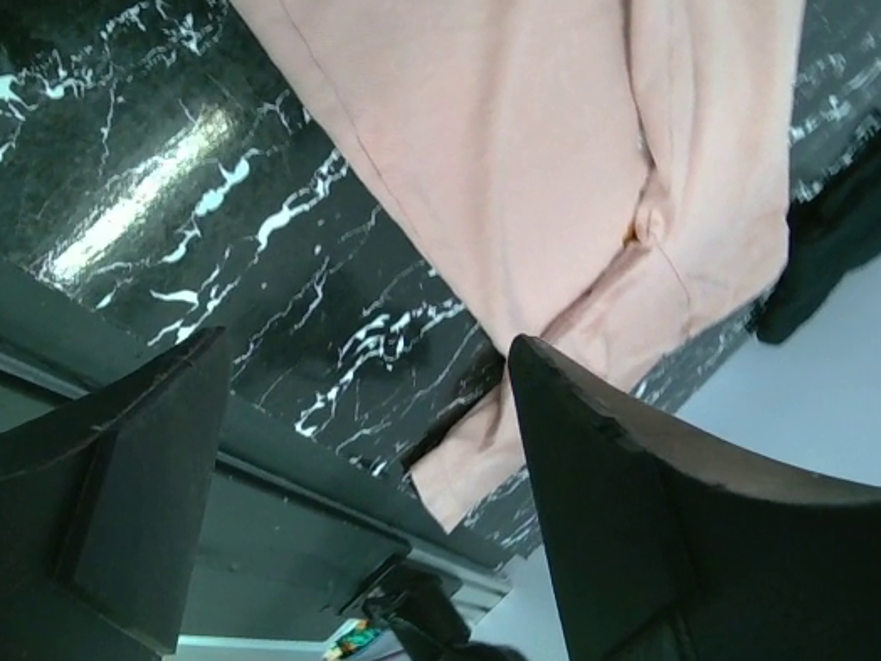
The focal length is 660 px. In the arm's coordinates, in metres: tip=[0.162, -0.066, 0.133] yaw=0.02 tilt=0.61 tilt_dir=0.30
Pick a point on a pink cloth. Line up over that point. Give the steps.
Pink cloth: pixel (542, 46)
Spot straight below the gripper: (169, 118)
Gap right in the picture ~ 0.179 m
Gap up in the picture ~ -0.011 m (measured in the arm's xy plane; from this camera angle, the point appears above the landing spot)
Picture right, in the arm's axes = (cos(yaw), sin(yaw)) = (cos(0.02), sin(0.02)) = (1.000, 0.020)
Picture up, in the arm's axes = (-sin(yaw), cos(yaw)) = (-0.020, 1.000)
Move = gap right * picture right + gap up * picture up = 0.179 * (1.000, 0.020) + (-0.011) * (-0.020, 1.000) = (0.179, -0.007) m
Target = tip + move = (0.162, -0.066) + (0.179, -0.007) = (0.341, -0.073) m
Distance to move = sqrt(0.179**2 + (-0.007)**2) = 0.179 m
Already lined up (within 0.02 m)? 0.179 >= 0.02, so no
